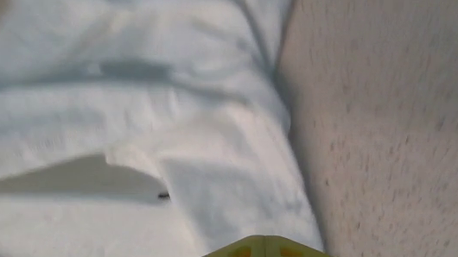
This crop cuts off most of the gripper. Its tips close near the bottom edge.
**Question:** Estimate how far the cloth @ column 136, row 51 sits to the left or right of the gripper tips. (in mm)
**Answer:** left: 139 millimeters

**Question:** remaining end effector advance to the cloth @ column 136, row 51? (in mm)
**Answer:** 297 millimeters

